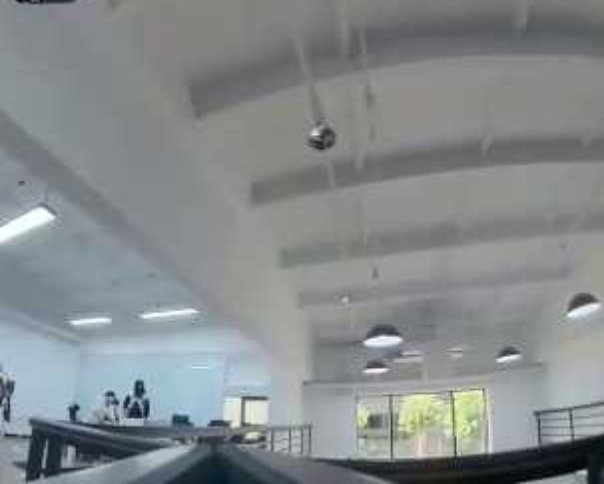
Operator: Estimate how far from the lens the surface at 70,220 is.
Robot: Approximately 3.51 m.
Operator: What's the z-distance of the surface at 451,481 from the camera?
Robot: Approximately 0.61 m.
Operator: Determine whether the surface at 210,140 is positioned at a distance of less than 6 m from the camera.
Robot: Yes.
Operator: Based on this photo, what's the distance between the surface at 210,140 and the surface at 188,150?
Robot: Approximately 0.55 m.
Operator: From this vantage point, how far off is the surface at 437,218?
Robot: Approximately 4.44 m.
